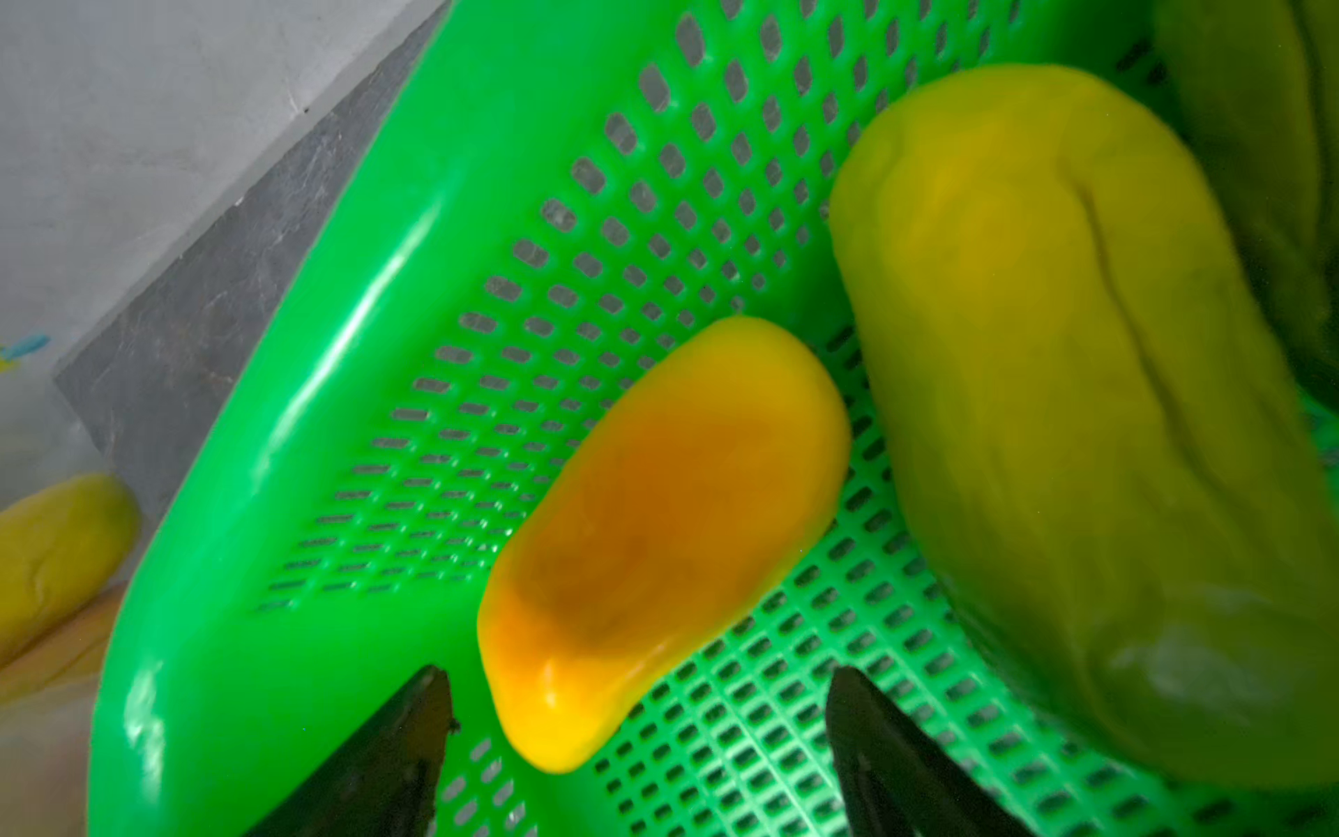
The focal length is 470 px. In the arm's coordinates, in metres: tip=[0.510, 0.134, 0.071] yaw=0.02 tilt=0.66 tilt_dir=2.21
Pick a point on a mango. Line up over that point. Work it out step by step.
Mango: pixel (653, 528)
Spot straight below the gripper: (649, 684)
Offset right in the image ≈ 0.003 m
Offset up in the image ≈ 0.031 m
Image right, in the arm's axes = (cos(yaw), sin(yaw)) = (cos(0.02), sin(0.02)) = (1.000, 0.020)
Image up, in the arm's axes = (-sin(yaw), cos(yaw)) = (-0.020, 1.000)
Move = offset right × image right + offset up × image up = 0.003 × (1.000, 0.020) + 0.031 × (-0.020, 1.000) = (0.002, 0.031) m
New position = tip + move = (0.510, 0.134) + (0.002, 0.031) = (0.512, 0.165) m
Length of the move = √(0.002² + 0.031²) = 0.031 m
Lined up before the move (within 0.02 m)? 0.031 ≥ 0.02, so no
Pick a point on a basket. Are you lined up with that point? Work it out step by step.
Basket: pixel (291, 434)
Spot straight below the gripper: (649, 684)
Offset right in the image ≈ -0.048 m
Offset up in the image ≈ 0.047 m
Image right, in the arm's axes = (cos(yaw), sin(yaw)) = (cos(0.02), sin(0.02)) = (1.000, 0.020)
Image up, in the arm's axes = (-sin(yaw), cos(yaw)) = (-0.020, 1.000)
Move = offset right × image right + offset up × image up = -0.048 × (1.000, 0.020) + 0.047 × (-0.020, 1.000) = (-0.049, 0.046) m
New position = tip + move = (0.510, 0.134) + (-0.049, 0.046) = (0.461, 0.180) m
Length of the move = √((-0.049)² + 0.046²) = 0.067 m
Lined up (within 0.02 m)? 0.067 ≥ 0.02, so no
